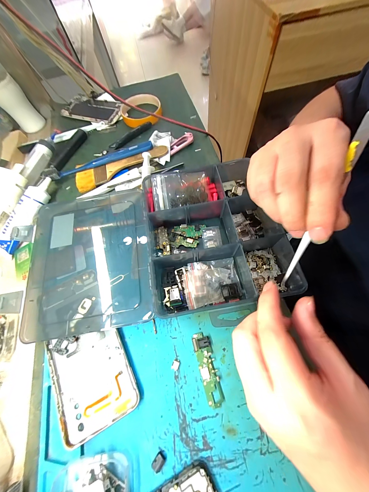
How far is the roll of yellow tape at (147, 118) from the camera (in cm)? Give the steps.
Opposite edges: (120, 111), (162, 111)
Real span ≈ 8.6 cm
Apparent span = 162 - 120 = 42 px
Focal length ≈ 170 px
Distance = focal length · real span / apparent span = 170 · 8.6 / 42 = 34.8 cm
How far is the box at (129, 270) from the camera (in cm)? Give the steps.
Opposite edges: (24, 296), (293, 250)
Real span ≈ 35.2 cm
Apparent span = √((293 - 24)² + (296 - 250)²) = 273 px
Distance = focal length · real span / apparent span = 170 · 35.2 / 273 = 21.9 cm
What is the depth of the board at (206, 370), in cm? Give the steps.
Opposite edges: (199, 332), (217, 407)
Real span ≈ 8.1 cm
Apparent span = √((217 - 199)² + (407 - 332)²) = 77 px
Distance = focal length · real span / apparent span = 170 · 8.1 / 77 = 17.9 cm
